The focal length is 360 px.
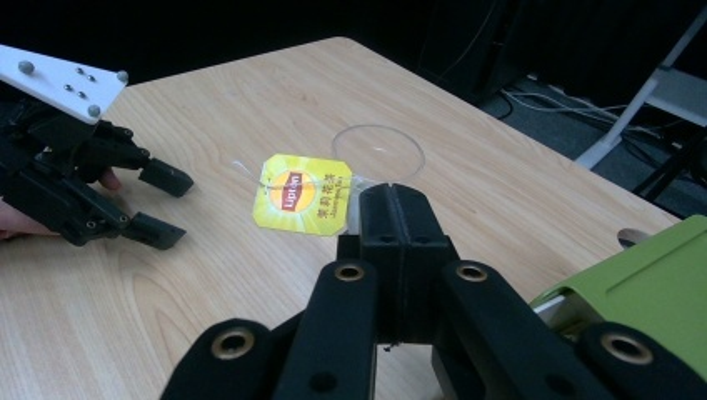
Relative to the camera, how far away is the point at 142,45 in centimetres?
75.4

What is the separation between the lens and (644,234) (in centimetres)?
39.0

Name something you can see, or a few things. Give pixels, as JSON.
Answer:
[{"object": "cup", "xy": [377, 152]}]

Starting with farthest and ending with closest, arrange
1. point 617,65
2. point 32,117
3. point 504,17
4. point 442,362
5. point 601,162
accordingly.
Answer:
point 617,65 → point 601,162 → point 504,17 → point 32,117 → point 442,362

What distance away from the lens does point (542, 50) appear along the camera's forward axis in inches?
75.70

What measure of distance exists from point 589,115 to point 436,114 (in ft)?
5.69

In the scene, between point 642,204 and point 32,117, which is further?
point 642,204

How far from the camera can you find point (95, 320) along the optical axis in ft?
0.82

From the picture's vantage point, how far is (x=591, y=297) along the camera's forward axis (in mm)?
157

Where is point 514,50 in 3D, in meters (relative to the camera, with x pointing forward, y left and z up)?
(1.615, -0.723, 0.667)

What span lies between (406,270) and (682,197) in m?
1.91

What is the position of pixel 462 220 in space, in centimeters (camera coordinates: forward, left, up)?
(36.5, -11.1, -2.1)

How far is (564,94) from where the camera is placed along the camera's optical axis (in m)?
1.95

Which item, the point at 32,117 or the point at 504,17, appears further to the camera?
the point at 504,17

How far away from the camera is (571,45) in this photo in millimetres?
1816

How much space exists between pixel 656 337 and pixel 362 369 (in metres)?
0.16

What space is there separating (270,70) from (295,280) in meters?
0.36

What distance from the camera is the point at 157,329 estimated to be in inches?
9.87
